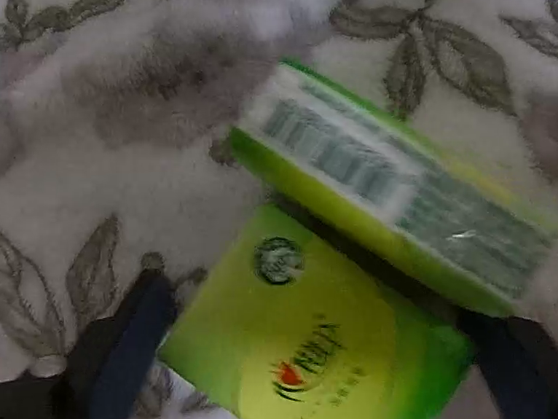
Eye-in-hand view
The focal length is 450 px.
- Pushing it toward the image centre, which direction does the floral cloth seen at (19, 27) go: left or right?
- right
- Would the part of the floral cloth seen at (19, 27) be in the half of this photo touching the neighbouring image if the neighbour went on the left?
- yes
